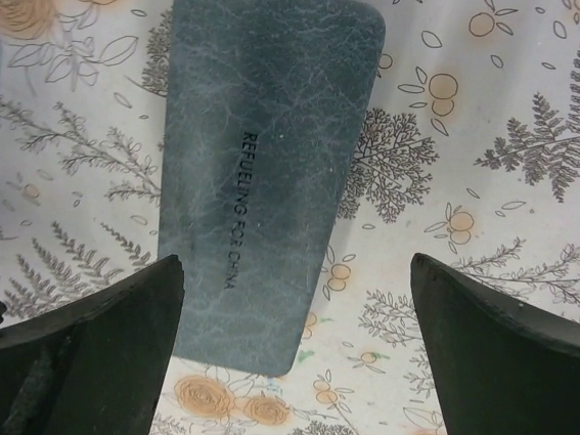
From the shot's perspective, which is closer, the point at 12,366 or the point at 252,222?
the point at 12,366

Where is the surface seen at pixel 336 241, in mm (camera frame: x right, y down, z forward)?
(22, 11, 191)

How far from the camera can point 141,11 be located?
15.8cm

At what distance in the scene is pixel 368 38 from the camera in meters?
0.12

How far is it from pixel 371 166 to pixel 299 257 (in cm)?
5.1

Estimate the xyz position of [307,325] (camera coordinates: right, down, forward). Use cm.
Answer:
(0.9, 5.9, 21.7)

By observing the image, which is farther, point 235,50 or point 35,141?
point 35,141

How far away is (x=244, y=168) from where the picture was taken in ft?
0.46

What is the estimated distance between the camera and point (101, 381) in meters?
0.09

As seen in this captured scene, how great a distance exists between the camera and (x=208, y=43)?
123 millimetres

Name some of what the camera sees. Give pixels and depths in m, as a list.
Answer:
- floral-patterned counter (500, 119): 0.154 m
- leather-like grain (265, 140): 0.134 m

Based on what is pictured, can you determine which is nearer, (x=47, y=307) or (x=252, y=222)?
(x=252, y=222)

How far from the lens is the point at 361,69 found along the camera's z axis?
0.396 feet

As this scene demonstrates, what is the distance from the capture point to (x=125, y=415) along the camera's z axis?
101 millimetres

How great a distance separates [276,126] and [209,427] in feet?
0.75

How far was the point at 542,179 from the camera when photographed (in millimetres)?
161

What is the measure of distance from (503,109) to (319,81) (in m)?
0.08

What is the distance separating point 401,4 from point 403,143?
52mm
